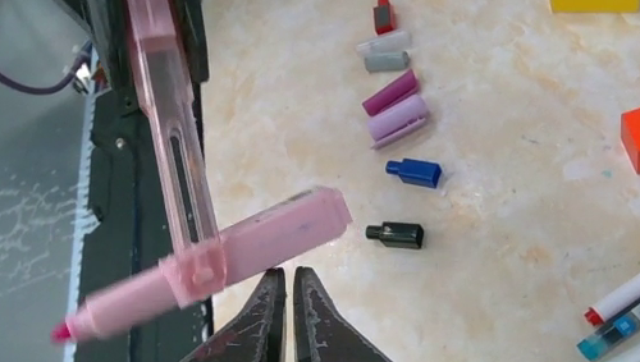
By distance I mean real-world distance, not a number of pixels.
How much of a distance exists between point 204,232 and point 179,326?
0.899ft

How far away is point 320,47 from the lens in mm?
448

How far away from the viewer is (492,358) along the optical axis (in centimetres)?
28.7

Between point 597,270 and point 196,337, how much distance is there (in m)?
0.249

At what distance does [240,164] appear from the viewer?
42.8cm

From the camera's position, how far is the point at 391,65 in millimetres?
401

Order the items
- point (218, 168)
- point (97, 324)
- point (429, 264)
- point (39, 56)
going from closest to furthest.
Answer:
point (97, 324), point (429, 264), point (218, 168), point (39, 56)

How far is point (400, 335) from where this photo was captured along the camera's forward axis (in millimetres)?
314

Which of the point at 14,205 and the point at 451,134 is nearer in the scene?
the point at 451,134

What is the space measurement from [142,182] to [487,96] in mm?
280

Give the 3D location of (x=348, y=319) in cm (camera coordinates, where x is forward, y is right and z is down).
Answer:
(33.2, 1.7, 8.4)

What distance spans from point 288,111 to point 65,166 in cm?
23.2

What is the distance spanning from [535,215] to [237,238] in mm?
228

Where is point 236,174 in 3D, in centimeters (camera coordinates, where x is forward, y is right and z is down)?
(42.5, -6.4, -0.4)

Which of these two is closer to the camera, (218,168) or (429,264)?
(429,264)

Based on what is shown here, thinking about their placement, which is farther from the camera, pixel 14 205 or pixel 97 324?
pixel 14 205

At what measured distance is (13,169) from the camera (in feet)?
1.806

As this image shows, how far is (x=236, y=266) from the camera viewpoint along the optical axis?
13.4cm

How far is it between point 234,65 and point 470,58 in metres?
0.205

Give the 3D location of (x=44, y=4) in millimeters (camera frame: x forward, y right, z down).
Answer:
(688, -345, -220)

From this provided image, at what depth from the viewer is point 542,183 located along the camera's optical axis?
32.0 centimetres

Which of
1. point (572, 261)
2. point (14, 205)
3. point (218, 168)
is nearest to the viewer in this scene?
point (572, 261)

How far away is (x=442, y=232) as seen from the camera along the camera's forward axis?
33.2cm
